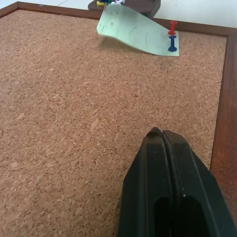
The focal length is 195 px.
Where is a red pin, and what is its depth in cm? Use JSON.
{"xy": [173, 27], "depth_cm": 19.2}
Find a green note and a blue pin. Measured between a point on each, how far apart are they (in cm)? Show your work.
Green note: at (136, 29), depth ≈ 18.7 cm
Blue pin: at (173, 47), depth ≈ 17.4 cm
Offset across the image ≈ 4.0 cm
Depth offset = 18.7 - 17.4 = 1.3 cm
Straight-line distance = √(offset across the image² + depth offset²) = √(4.0² + 1.3²) = 4.2 cm
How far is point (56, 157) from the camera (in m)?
0.102
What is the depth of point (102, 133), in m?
0.112
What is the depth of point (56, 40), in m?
0.188
